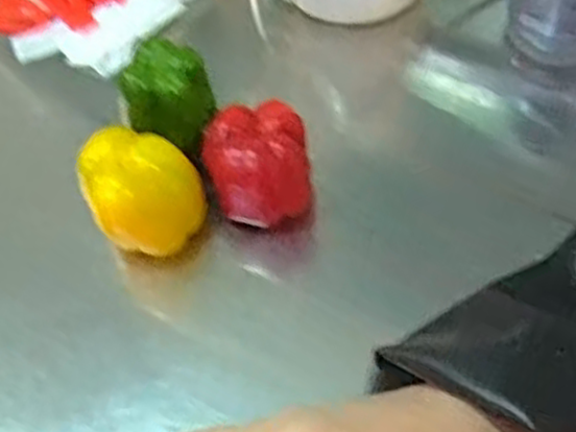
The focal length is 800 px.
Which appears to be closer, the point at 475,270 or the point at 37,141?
the point at 37,141

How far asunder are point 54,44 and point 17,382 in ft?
1.19

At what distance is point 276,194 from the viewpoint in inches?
24.26

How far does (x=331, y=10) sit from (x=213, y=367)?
38.7 centimetres

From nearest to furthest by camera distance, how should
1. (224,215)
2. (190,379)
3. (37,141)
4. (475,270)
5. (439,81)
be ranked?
(190,379), (224,215), (37,141), (475,270), (439,81)

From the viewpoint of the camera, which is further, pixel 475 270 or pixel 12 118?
pixel 475 270

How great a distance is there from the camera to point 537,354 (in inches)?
10.54

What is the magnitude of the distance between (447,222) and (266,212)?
0.39 m

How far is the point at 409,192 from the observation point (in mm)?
964

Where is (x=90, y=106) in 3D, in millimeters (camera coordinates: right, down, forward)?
(-182, -101, 749)

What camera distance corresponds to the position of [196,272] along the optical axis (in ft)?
2.10

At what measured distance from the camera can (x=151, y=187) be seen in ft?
1.96

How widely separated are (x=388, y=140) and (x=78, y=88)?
37.4 cm

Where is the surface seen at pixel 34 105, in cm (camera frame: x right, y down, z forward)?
(-23.8, -10.4, 76.6)

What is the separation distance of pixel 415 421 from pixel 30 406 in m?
0.40

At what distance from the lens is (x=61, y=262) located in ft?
2.11

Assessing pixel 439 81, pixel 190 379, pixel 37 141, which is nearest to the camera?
pixel 190 379

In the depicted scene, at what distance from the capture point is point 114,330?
598mm

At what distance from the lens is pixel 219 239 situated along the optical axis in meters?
0.65

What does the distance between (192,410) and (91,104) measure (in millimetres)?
327

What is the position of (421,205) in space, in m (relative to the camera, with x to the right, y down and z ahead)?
(0.160, -0.013, 0.963)

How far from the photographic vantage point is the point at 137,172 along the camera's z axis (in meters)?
0.59
